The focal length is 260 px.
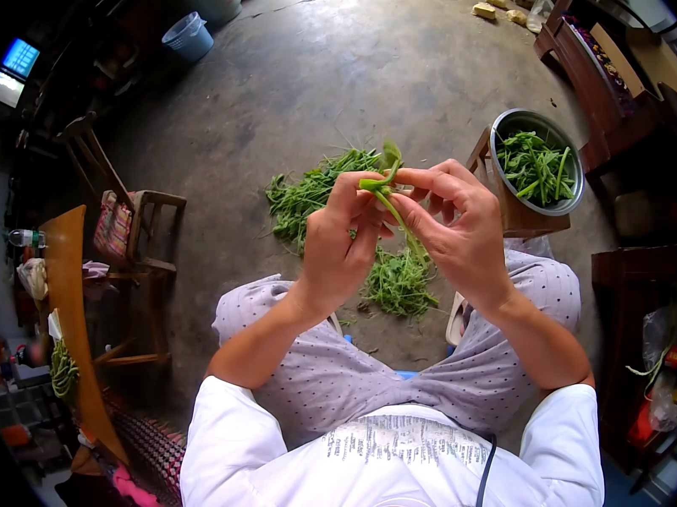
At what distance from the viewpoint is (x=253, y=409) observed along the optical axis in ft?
0.863

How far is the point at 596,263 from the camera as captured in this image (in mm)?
612

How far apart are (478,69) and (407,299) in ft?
3.324

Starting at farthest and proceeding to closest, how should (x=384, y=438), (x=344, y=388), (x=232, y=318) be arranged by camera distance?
(x=344, y=388) > (x=232, y=318) > (x=384, y=438)

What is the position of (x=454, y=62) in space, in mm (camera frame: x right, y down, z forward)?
(482, -828, 813)

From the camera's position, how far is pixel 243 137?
0.952 m

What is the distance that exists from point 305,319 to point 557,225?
617mm

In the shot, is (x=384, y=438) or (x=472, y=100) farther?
(x=472, y=100)

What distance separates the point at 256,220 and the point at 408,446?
2.846 ft

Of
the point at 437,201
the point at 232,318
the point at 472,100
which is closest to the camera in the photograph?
the point at 437,201

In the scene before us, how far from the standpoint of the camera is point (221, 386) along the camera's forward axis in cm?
27.5

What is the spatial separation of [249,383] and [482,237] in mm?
309

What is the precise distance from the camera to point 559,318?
23.4 centimetres

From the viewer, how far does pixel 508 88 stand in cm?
76.2

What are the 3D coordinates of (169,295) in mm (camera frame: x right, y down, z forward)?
(-772, 187, 995)

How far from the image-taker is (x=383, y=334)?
0.798 metres

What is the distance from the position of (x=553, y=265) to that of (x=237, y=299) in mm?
466

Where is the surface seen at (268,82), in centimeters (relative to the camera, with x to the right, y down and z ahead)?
(-32.6, -76.6, 95.8)

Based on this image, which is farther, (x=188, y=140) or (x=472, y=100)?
(x=188, y=140)

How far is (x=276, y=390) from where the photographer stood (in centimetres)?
36.6

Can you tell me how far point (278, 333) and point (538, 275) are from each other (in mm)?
335

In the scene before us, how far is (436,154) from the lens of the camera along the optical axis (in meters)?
0.790

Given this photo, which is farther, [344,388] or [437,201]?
[344,388]
